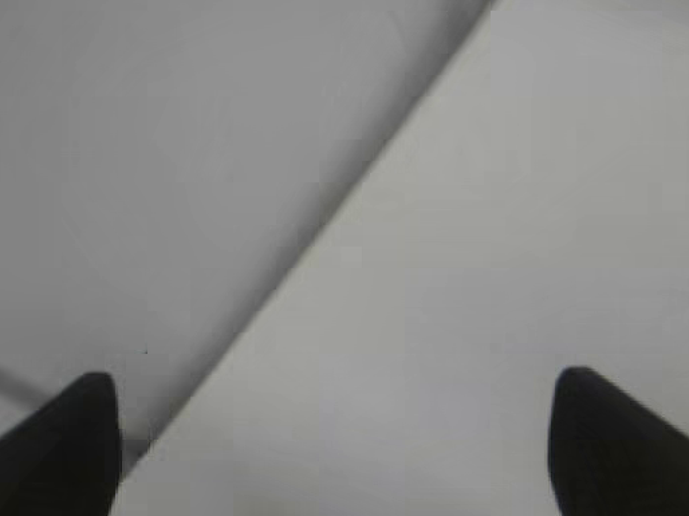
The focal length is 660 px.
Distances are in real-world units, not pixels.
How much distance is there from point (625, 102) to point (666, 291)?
0.428 feet

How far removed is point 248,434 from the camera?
0.340 metres

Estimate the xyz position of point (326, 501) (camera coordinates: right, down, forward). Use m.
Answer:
(-0.008, 0.111, 0.308)

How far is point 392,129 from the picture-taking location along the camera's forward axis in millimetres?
439

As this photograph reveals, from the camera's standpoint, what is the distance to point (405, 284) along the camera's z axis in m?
0.362

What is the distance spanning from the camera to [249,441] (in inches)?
13.28

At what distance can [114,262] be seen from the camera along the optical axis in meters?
0.348

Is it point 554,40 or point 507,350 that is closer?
point 507,350

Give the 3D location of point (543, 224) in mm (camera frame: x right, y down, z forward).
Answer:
(106, -18, 357)

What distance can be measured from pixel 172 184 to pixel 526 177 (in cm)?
20.1

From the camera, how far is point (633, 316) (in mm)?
313

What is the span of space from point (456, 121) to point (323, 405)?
7.96 inches

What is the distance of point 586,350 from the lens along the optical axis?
310mm

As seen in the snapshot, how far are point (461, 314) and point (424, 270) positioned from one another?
1.42 inches

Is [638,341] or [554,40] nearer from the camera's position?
[638,341]

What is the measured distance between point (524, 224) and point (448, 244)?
0.137 feet

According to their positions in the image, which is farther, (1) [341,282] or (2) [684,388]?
(1) [341,282]

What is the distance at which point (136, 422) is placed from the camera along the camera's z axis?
1.202 ft

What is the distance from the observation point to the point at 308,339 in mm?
362

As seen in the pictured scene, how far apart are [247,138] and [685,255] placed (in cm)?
24.5

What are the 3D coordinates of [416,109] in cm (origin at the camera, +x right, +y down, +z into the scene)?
(4.8, -10.1, 44.3)
